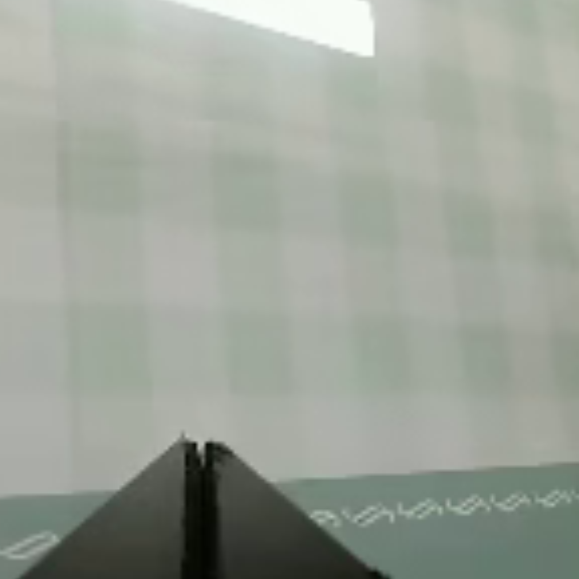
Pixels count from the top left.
The actual distance between the surface at (14, 524) and the surface at (331, 174) is close to 24.0 cm.
In camera coordinates, the surface at (363, 303) has a depth of 48.8 cm.
The segment joining the surface at (106, 86) and the surface at (315, 335) has a length of 15.0 cm.
As for the surface at (14, 524) and the surface at (106, 86), the farther away is the surface at (106, 86).
Along the camera's viewing axis, the surface at (315, 335) is 46.3 cm out.
Looking through the camera, the surface at (351, 94) is about 51.9 cm away.
